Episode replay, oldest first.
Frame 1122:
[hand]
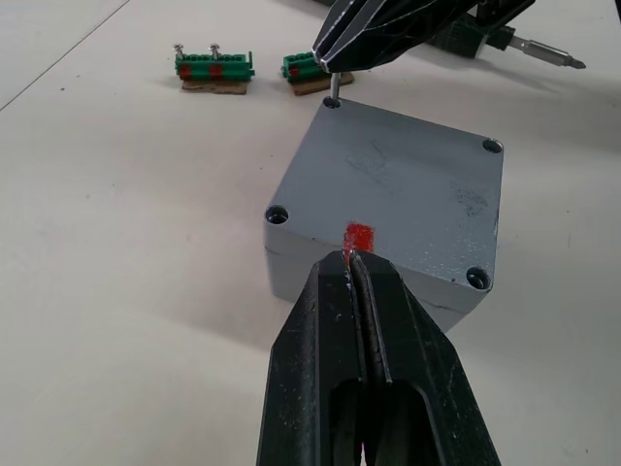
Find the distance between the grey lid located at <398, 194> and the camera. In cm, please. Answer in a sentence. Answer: The grey lid located at <398, 194> appears at a camera distance of 13.4 centimetres.
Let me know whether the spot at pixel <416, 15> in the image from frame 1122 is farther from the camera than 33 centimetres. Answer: No
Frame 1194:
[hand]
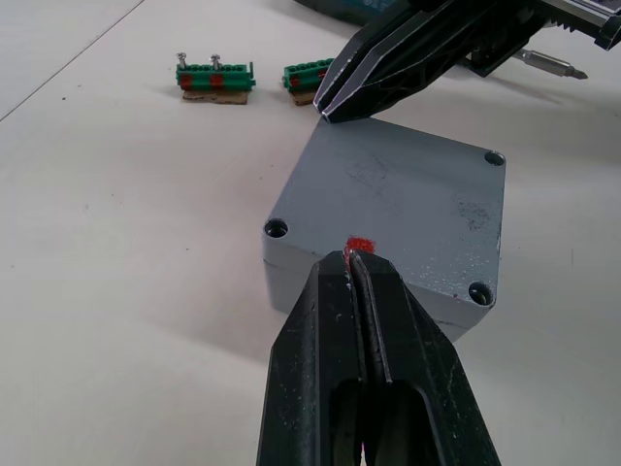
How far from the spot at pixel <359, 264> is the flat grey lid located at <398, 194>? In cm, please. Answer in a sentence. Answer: The actual distance between the flat grey lid located at <398, 194> and the spot at pixel <359, 264> is close to 5.8 centimetres.
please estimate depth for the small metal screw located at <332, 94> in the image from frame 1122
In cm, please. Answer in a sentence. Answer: Measured from the camera, the small metal screw located at <332, 94> in the image from frame 1122 is 16.1 centimetres away.
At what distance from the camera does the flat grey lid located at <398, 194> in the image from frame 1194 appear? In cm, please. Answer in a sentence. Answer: In camera coordinates, the flat grey lid located at <398, 194> in the image from frame 1194 has a depth of 13.6 centimetres.
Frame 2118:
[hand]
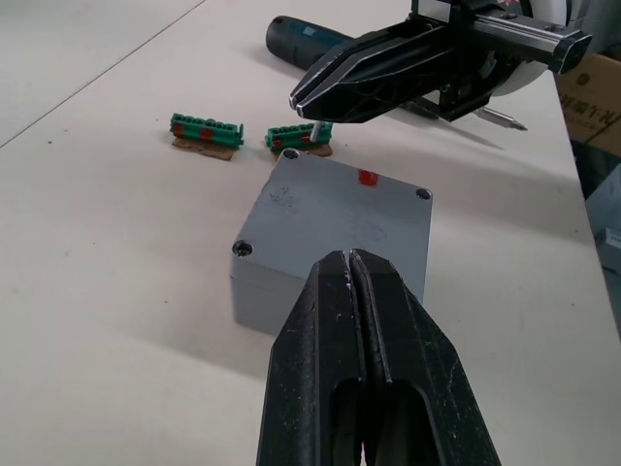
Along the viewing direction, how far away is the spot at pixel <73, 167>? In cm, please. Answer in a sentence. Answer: The spot at pixel <73, 167> sits 24.0 centimetres from the camera.
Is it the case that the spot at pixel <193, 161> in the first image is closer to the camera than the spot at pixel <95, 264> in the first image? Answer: No
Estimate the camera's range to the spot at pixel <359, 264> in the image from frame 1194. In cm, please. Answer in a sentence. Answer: The depth at the spot at pixel <359, 264> in the image from frame 1194 is 8.6 centimetres.
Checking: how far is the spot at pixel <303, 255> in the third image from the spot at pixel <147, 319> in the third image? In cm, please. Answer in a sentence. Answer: The direct distance between the spot at pixel <303, 255> in the third image and the spot at pixel <147, 319> in the third image works out to 8.9 centimetres.
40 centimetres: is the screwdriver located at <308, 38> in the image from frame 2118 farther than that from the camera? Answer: No
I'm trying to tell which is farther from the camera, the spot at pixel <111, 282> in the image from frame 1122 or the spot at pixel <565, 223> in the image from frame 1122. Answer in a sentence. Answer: Measured from the camera, the farther of the spot at pixel <111, 282> in the image from frame 1122 and the spot at pixel <565, 223> in the image from frame 1122 is the spot at pixel <565, 223> in the image from frame 1122.
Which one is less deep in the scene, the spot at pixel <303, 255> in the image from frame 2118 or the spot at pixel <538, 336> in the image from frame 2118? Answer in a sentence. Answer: Of the spot at pixel <538, 336> in the image from frame 2118 and the spot at pixel <303, 255> in the image from frame 2118, the one nearer the lens is the spot at pixel <303, 255> in the image from frame 2118.
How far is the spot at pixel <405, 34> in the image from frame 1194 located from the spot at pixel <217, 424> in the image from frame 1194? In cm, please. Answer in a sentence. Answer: Measured in 3D, the distance from the spot at pixel <405, 34> in the image from frame 1194 to the spot at pixel <217, 424> in the image from frame 1194 is 16.0 centimetres.
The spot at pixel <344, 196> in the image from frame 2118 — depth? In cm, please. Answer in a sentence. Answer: The spot at pixel <344, 196> in the image from frame 2118 is at a depth of 17.9 centimetres.
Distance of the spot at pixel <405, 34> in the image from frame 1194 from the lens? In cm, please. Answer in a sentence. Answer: The distance between the lens and the spot at pixel <405, 34> in the image from frame 1194 is 13.9 centimetres.
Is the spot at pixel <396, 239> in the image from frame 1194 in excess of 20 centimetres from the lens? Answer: No
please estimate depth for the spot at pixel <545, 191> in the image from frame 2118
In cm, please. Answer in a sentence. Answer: Measured from the camera, the spot at pixel <545, 191> in the image from frame 2118 is 29.9 centimetres away.
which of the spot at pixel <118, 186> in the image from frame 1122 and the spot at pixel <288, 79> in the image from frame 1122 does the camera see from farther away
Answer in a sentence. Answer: Comparing how far the spot at pixel <118, 186> in the image from frame 1122 and the spot at pixel <288, 79> in the image from frame 1122 are from the camera, the farther is the spot at pixel <288, 79> in the image from frame 1122.
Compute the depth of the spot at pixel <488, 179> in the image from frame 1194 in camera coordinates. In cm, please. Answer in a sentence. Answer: Relative to the camera, the spot at pixel <488, 179> in the image from frame 1194 sits at a depth of 14.3 centimetres.
